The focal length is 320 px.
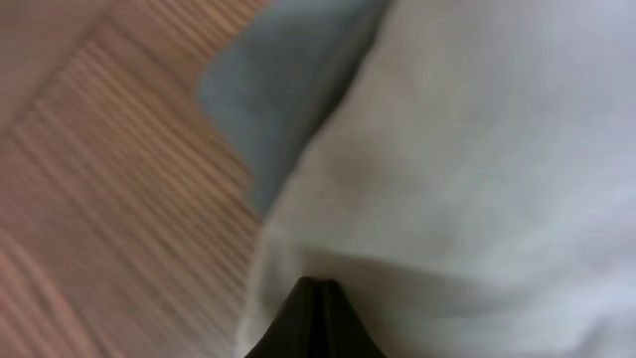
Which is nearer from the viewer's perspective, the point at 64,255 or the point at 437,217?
the point at 437,217

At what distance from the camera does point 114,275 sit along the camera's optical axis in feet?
0.491

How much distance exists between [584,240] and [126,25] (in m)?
0.221

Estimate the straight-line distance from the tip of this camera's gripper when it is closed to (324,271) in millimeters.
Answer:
41

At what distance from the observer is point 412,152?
0.132 meters

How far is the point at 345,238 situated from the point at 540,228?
0.076m

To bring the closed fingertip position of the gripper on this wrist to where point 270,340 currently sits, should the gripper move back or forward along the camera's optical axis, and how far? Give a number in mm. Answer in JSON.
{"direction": "back", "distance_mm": 36}

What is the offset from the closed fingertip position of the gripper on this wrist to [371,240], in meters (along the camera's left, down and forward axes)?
(-0.023, -0.009, 0.039)

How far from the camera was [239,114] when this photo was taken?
14.4cm

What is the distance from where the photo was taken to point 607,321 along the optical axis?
120 mm

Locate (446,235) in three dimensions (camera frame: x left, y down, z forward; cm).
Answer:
(-5.1, 2.2, 12.9)

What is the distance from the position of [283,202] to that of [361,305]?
0.176ft

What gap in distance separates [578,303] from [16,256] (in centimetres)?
24.8

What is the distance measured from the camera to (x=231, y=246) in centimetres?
14.3

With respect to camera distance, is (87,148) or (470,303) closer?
(470,303)

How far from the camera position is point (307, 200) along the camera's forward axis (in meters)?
0.138

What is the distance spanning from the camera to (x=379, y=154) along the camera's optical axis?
0.440ft

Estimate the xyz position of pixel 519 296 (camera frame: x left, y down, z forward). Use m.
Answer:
(-0.078, 0.045, 0.124)

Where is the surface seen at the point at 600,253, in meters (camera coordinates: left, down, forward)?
(-0.107, 0.028, 0.121)

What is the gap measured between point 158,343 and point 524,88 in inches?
7.53

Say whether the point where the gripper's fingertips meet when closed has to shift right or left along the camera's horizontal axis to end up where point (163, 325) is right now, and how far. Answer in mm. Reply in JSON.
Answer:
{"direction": "left", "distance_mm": 70}

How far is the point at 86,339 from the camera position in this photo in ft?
0.492

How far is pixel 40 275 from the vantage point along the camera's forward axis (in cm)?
15.4

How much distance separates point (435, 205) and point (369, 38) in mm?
75
